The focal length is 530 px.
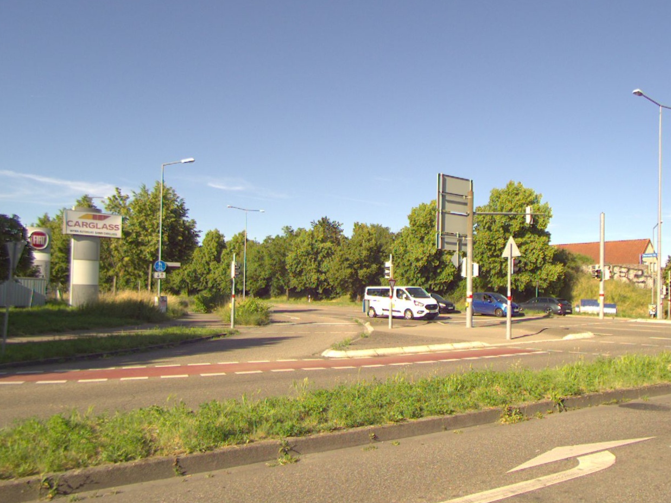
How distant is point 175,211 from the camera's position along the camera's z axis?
35883mm

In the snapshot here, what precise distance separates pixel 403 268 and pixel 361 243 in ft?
29.5

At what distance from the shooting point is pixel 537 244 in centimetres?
5255

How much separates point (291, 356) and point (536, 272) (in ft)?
146

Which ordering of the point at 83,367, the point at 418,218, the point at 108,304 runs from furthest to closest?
the point at 418,218 → the point at 108,304 → the point at 83,367

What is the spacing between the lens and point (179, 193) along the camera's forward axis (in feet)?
118

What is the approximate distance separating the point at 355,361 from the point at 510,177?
47426 millimetres

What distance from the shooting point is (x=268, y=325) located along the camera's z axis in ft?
80.6

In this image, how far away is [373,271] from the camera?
239ft

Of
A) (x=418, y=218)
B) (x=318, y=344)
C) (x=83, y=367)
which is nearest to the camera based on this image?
(x=83, y=367)

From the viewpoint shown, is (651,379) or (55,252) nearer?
(651,379)

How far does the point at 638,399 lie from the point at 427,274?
54.1m

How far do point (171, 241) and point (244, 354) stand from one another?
76.0 ft

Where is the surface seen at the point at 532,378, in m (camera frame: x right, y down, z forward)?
(2.98, 1.84, 7.95)

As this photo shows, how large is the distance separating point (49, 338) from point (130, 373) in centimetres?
643

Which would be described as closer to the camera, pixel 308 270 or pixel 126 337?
pixel 126 337

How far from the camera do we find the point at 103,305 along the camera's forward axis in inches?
1039

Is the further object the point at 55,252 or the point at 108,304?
the point at 55,252

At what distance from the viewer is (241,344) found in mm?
16055

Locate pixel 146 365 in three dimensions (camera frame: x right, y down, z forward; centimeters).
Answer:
(-412, 239, 1156)

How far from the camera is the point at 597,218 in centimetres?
3295

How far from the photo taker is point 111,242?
130 feet

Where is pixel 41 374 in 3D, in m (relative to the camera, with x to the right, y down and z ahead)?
(-5.70, 2.29, 10.27)
